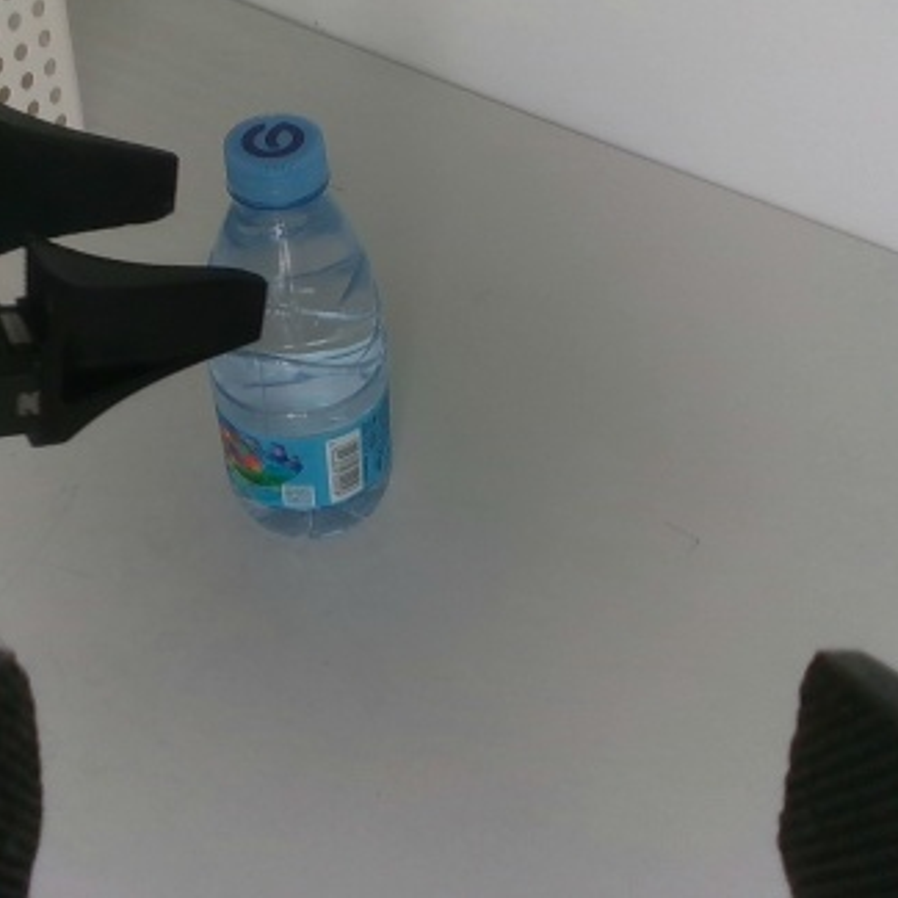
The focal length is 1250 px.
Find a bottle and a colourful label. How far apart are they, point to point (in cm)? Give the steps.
Bottle: at (299, 385), depth ≈ 42.1 cm
Colourful label: at (299, 473), depth ≈ 44.8 cm
Gap in the image plane ≈ 3.1 cm
Depth gap = 44.8 - 42.1 = 2.7 cm
Distance = √(gap in the image plane² + depth gap²) = √(3.1² + 2.7²) = 4.1 cm
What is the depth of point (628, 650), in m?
0.44
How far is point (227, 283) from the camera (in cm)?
34.0
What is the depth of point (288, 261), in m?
0.40
